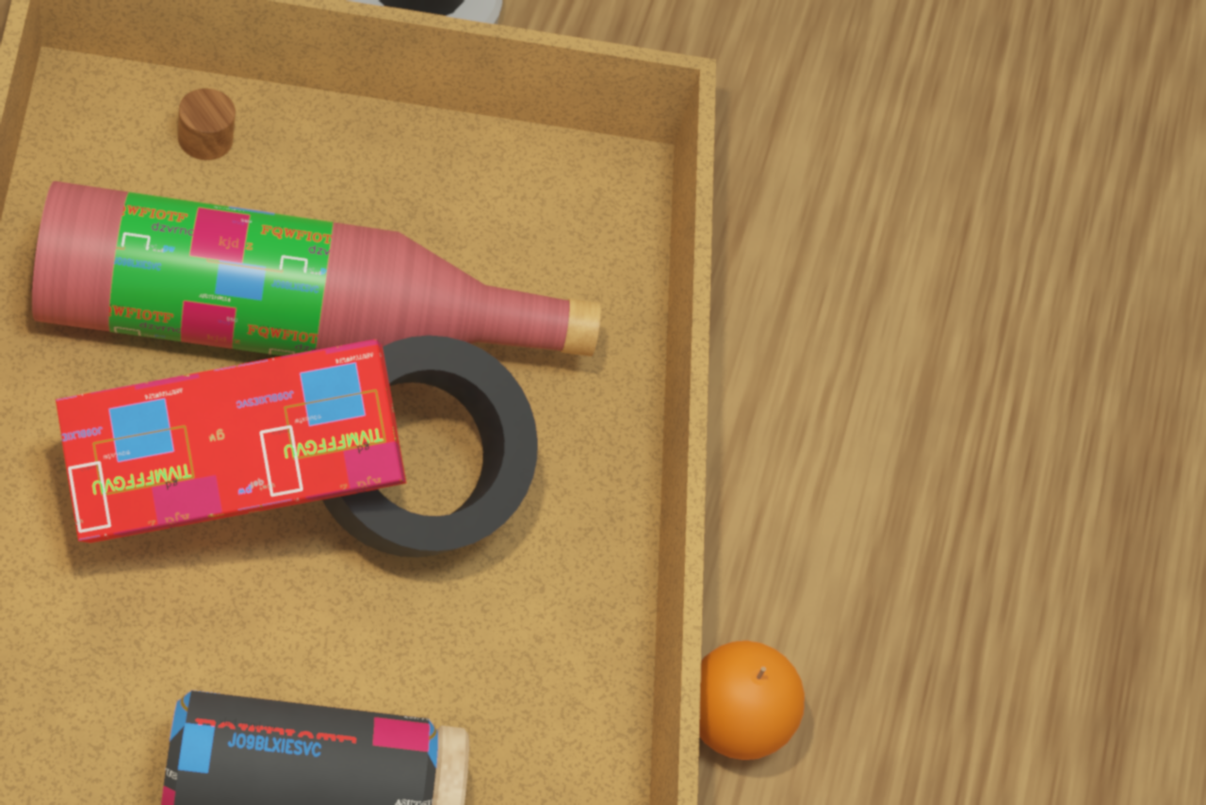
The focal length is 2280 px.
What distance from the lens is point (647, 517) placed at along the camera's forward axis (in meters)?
1.251

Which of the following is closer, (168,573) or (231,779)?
(231,779)

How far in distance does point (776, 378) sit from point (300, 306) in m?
0.287

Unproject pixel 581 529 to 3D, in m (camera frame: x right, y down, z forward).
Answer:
(-0.012, 0.069, 1.239)

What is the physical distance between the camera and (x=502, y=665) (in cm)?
118.8

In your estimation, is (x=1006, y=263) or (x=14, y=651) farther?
(x=1006, y=263)

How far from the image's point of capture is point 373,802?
1.071 meters

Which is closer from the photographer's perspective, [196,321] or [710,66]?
[196,321]

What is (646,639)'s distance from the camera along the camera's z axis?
121.2 centimetres

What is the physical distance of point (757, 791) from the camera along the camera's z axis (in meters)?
1.181

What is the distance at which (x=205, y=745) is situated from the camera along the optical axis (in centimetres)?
106.3

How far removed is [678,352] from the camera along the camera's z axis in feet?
4.156

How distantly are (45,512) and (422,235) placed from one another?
27.7cm

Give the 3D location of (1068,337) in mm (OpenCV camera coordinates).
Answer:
(281, -39, 1374)

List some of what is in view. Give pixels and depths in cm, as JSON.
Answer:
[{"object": "bottle", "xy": [269, 280], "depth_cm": 120.1}]

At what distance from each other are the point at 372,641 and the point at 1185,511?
484 millimetres

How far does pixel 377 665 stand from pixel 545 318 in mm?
212

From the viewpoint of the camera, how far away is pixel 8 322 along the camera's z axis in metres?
1.239
